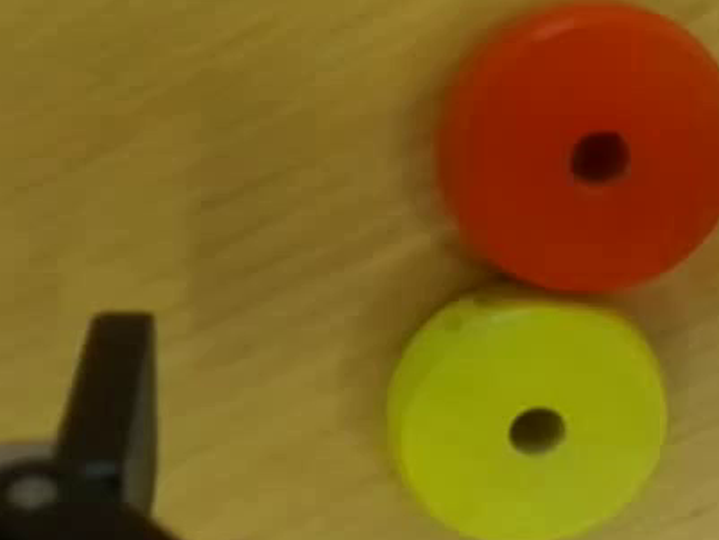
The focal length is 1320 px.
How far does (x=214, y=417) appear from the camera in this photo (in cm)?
18.2

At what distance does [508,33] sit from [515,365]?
4.3cm

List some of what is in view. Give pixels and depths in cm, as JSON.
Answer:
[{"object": "yellow disc", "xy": [526, 497], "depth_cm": 18.1}, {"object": "red-orange disc", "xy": [592, 226], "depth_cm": 16.5}]

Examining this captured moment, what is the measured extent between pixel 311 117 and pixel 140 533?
70mm

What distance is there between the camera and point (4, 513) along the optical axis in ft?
0.365

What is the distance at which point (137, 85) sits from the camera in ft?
0.526

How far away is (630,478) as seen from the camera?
18.1cm

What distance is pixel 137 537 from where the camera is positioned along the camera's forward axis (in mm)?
109

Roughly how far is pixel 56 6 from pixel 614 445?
0.302ft

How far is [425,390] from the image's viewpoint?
0.172 metres

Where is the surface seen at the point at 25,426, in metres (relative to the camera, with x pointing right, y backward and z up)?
(-0.046, -0.179, -0.021)

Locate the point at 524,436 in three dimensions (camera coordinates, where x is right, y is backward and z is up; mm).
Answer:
(22, -180, -22)

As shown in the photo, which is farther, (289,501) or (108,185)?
(289,501)

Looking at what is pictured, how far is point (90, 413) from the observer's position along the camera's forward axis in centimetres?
13.0

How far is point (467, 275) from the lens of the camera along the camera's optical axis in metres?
0.177
